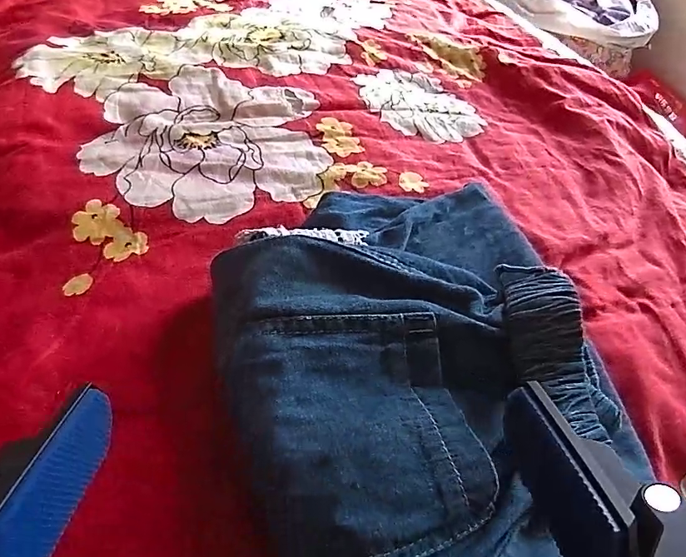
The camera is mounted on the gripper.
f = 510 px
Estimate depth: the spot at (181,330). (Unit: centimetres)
22.5 centimetres or so.
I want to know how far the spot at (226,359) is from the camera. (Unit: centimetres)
19.5 centimetres or so.
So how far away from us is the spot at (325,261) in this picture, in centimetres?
It's 21.2 centimetres away.
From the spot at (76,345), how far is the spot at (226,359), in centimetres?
Roughly 7.4 centimetres.
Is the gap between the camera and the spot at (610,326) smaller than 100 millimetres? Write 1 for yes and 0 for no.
0
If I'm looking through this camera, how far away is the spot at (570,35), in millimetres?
Around 1334 millimetres.
